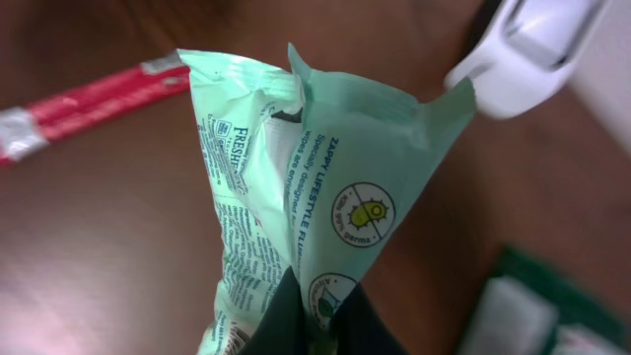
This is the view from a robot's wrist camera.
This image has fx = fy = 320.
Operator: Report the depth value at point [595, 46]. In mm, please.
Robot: roughly 345 mm
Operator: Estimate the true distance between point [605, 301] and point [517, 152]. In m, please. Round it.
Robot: roughly 0.19 m
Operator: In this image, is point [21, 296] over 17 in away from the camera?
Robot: no
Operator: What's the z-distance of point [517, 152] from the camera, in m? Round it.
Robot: roughly 0.35 m
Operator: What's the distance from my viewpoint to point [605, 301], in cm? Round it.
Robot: roughly 34 cm
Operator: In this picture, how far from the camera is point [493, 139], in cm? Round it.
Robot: roughly 34 cm
